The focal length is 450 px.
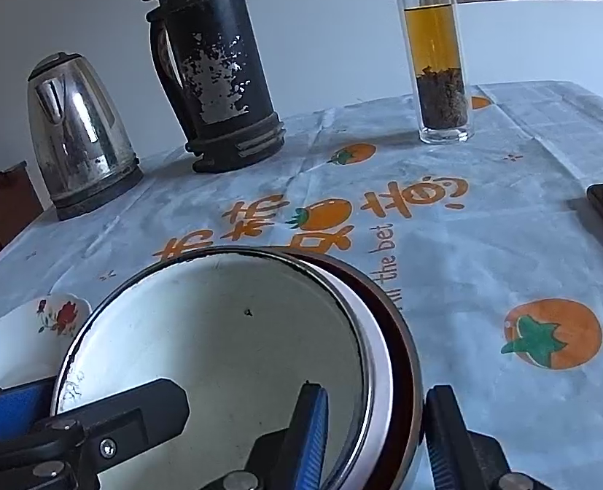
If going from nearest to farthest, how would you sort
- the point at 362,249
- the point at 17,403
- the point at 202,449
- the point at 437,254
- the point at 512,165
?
the point at 17,403, the point at 202,449, the point at 437,254, the point at 362,249, the point at 512,165

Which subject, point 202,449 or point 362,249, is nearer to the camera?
point 202,449

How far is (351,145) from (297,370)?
1.349ft

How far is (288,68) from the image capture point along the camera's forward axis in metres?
1.75

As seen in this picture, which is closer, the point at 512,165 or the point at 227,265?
the point at 227,265

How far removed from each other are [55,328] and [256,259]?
0.20 metres

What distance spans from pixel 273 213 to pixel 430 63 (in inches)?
9.18

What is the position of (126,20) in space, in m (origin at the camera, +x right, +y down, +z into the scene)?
(-0.815, -1.004, 1.726)

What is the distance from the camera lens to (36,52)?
1.86 m

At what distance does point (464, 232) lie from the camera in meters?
0.30

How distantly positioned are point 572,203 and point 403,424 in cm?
27.3

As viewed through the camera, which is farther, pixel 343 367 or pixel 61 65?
pixel 61 65

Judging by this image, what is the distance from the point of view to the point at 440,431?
0.09m

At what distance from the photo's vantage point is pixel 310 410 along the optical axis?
10.3 cm

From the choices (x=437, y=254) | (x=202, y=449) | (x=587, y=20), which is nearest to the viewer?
(x=202, y=449)

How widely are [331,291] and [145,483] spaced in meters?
0.10

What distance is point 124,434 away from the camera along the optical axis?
109 millimetres

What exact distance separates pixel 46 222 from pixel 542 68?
177.6cm

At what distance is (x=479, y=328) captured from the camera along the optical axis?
8.47 inches

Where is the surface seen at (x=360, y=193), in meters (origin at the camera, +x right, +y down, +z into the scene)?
(0.052, -0.046, 0.397)

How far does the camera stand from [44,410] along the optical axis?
139 mm

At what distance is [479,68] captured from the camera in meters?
1.61

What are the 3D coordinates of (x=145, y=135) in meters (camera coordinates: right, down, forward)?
(-0.752, -0.521, 2.005)
